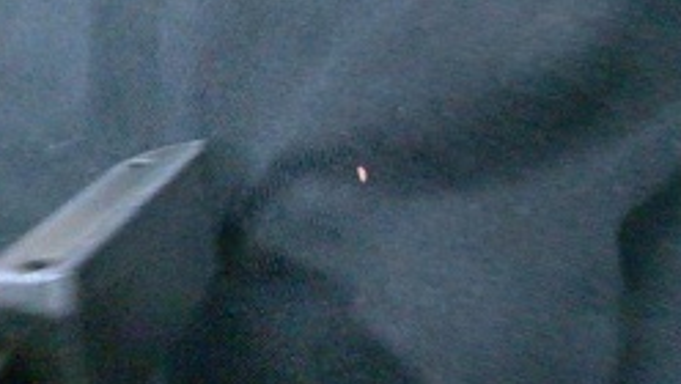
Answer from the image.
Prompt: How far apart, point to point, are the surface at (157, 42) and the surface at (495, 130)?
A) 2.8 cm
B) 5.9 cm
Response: B) 5.9 cm

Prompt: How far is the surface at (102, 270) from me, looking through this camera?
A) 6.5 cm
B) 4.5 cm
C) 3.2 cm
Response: A) 6.5 cm

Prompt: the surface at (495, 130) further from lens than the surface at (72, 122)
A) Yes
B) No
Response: B) No

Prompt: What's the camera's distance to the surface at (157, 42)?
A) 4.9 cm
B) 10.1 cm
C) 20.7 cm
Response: B) 10.1 cm

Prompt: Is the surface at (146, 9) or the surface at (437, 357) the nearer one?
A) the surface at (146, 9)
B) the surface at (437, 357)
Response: B) the surface at (437, 357)

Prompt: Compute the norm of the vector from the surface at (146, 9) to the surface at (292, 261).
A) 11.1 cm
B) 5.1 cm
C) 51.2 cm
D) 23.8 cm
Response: B) 5.1 cm

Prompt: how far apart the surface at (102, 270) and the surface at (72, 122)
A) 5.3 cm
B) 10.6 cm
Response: A) 5.3 cm

